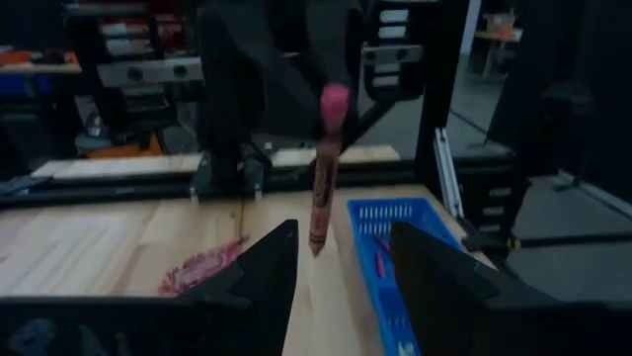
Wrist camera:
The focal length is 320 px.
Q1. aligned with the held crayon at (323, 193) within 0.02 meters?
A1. Yes

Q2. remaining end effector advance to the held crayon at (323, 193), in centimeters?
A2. 3.1 centimeters

